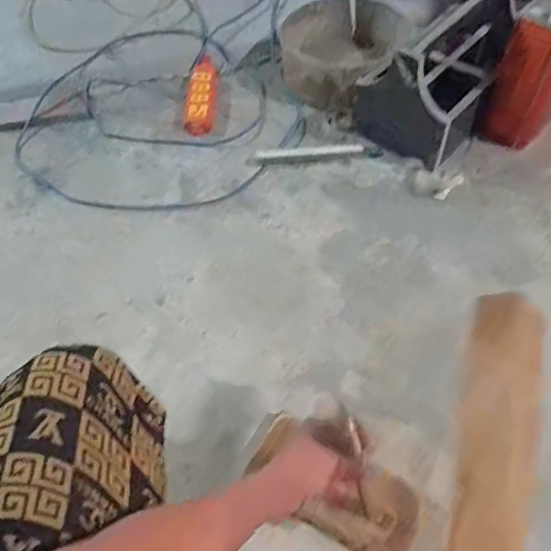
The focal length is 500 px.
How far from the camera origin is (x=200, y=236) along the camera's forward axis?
2.994 ft

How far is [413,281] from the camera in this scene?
2.753 ft

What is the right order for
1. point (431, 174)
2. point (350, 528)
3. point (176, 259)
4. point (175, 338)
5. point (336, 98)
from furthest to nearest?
point (336, 98)
point (431, 174)
point (176, 259)
point (175, 338)
point (350, 528)

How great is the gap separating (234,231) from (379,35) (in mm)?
672

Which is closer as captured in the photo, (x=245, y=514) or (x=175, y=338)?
(x=245, y=514)

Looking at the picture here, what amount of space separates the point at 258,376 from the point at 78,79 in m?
0.864

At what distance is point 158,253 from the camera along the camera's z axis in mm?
887

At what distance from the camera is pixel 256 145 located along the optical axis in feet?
3.447

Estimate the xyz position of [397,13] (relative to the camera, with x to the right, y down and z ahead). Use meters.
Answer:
(0.288, -0.618, 1.186)

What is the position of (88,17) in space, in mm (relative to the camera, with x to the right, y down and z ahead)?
(-511, -704, 1371)

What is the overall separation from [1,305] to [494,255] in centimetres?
84.6

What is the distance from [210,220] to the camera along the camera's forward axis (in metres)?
0.933

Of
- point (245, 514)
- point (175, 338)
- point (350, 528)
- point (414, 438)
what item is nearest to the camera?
point (245, 514)

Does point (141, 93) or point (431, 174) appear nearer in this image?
point (431, 174)

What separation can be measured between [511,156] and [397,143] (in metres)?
0.228

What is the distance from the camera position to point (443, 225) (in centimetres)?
90.2

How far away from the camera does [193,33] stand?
48.55 inches

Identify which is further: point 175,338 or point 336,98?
point 336,98

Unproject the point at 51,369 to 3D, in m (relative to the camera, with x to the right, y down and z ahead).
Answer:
(-0.183, 0.077, 0.412)

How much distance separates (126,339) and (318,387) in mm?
304

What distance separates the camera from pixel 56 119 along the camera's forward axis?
111.6 cm

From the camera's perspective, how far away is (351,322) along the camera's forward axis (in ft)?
2.629

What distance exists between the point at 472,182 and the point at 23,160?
92.7cm
